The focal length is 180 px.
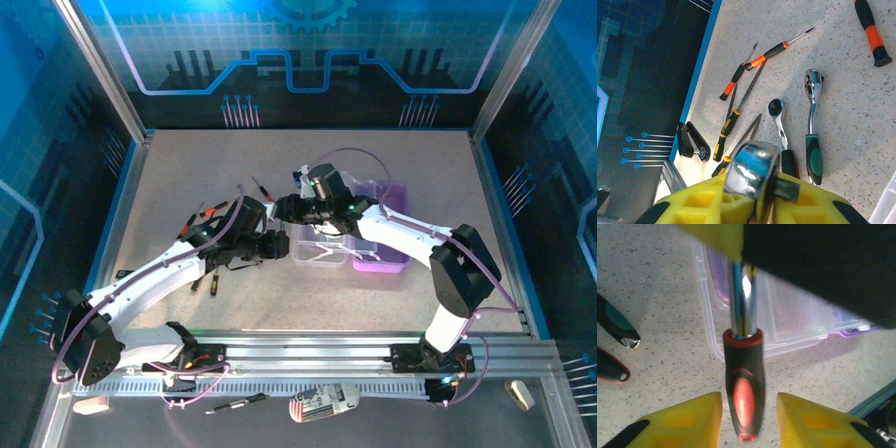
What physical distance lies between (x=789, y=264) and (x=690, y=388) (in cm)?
20.9

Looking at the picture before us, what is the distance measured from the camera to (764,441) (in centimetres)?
25.8

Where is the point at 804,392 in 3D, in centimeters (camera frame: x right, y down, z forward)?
(9.6, 9.2, 29.6)

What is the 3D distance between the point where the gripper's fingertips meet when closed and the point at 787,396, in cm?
2.0

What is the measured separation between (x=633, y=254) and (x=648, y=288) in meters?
0.04

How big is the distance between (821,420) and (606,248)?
0.794ft

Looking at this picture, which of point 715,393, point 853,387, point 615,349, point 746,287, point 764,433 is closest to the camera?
point 746,287

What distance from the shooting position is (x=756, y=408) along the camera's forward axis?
0.265 feet

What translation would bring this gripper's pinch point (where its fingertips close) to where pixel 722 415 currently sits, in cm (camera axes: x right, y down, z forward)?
(-3.2, 6.8, 13.9)

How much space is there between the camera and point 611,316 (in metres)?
0.17

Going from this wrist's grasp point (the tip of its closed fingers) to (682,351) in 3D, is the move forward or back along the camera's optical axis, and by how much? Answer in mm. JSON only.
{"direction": "forward", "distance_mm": 122}

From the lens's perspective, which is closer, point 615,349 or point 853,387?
point 615,349

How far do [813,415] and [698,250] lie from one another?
0.748ft

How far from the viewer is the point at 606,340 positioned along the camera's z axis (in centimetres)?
18.2

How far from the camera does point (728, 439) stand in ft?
0.77

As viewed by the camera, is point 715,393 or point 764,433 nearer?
point 715,393

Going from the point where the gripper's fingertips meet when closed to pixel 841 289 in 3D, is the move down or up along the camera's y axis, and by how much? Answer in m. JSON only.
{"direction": "up", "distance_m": 0.044}

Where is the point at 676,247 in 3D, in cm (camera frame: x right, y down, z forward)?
(-8.4, -10.5, 21.6)

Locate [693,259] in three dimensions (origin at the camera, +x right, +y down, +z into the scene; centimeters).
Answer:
(-6.6, -9.5, 22.5)

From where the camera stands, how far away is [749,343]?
67 millimetres

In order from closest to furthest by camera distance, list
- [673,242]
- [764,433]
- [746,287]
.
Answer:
[746,287]
[673,242]
[764,433]

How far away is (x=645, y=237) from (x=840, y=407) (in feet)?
1.30

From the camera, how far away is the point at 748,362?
0.07 metres

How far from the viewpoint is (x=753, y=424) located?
0.278ft

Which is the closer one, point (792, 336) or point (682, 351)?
point (682, 351)

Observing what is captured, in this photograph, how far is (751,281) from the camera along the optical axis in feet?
0.20
